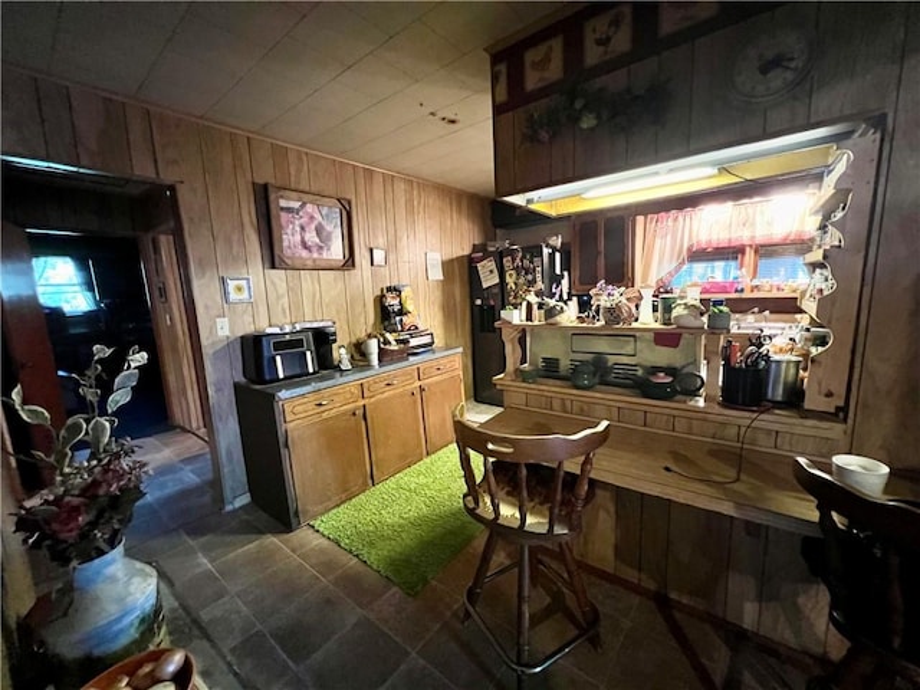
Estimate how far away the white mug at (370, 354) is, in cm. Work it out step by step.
Edge pixels: (371, 337), (372, 367)
Physical span ≈ 23.6 cm
Span in the image = √((372 − 371)² + (367 − 337)²) = 30 px
Focal length ≈ 370 px
Distance = focal length × physical span / span in the image = 370 × 23.6 / 30 = 291.1 cm
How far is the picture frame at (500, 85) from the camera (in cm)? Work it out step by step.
Edge pixels: (499, 63), (500, 104)
Physical span ≈ 19.4 cm
Span in the image = √((500 − 499)² + (104 − 63)²) = 41 px
Distance = focal length × physical span / span in the image = 370 × 19.4 / 41 = 175.1 cm
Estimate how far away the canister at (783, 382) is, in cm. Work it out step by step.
Edge pixels: (783, 355), (783, 405)
Physical span ≈ 19.5 cm
Span in the image = 405 − 355 = 50 px
Distance = focal length × physical span / span in the image = 370 × 19.5 / 50 = 144.3 cm
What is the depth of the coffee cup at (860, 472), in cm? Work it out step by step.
Edge pixels: (831, 463), (887, 482)
Physical span ≈ 17.1 cm
Span in the image = √((887 − 831)² + (482 − 463)²) = 59 px
Distance = focal length × physical span / span in the image = 370 × 17.1 / 59 = 107.2 cm
